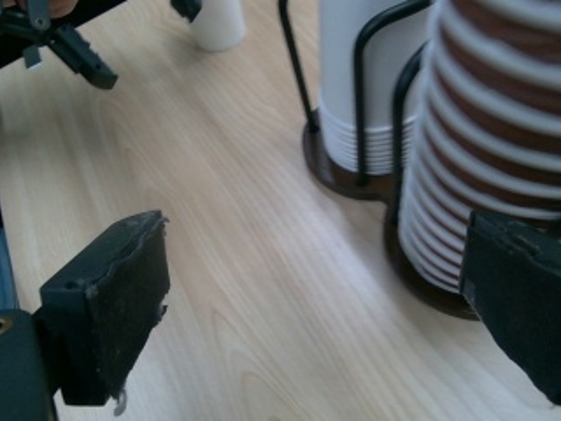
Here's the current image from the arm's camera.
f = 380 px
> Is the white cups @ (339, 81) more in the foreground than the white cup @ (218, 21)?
Yes
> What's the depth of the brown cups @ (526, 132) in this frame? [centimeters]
Maybe 10.8 centimeters.
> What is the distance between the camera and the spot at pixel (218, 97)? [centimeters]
It's 36.4 centimeters away.
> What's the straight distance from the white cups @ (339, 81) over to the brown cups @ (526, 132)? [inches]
Looks like 5.0 inches.
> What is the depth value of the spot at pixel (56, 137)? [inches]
I'd estimate 15.1 inches.
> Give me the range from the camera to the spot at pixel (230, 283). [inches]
Around 10.3 inches.
